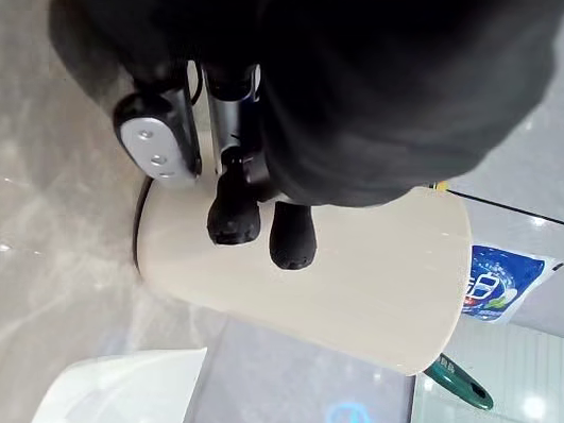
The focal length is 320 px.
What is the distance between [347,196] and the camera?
77 millimetres

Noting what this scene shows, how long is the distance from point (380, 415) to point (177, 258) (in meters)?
0.43

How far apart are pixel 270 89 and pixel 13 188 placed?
0.08 meters

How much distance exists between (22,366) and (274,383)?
0.38 meters

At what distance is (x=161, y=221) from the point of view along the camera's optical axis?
139 millimetres

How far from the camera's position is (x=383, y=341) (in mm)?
137

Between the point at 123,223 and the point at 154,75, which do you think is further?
the point at 123,223

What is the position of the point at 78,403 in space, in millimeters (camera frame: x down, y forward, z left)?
(107, 180, 114)

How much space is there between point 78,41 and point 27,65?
0.044 feet

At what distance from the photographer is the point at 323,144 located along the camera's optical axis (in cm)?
6.1

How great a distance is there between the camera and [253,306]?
14.4cm

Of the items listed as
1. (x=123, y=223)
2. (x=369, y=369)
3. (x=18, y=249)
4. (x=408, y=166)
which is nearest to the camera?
(x=408, y=166)

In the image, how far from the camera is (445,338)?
13.4 centimetres

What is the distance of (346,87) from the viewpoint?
52 mm

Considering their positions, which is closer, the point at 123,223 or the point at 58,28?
the point at 58,28

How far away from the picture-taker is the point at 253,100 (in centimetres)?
9.9

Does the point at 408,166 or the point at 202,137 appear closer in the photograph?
the point at 408,166

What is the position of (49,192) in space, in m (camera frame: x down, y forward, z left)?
(-0.006, 0.097, 0.071)

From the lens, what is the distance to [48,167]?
95mm

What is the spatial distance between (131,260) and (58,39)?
3.95 inches

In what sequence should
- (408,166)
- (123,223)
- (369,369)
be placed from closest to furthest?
(408,166), (123,223), (369,369)

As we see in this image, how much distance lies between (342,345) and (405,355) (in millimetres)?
26

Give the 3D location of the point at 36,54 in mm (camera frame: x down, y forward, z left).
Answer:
(-39, 80, 62)
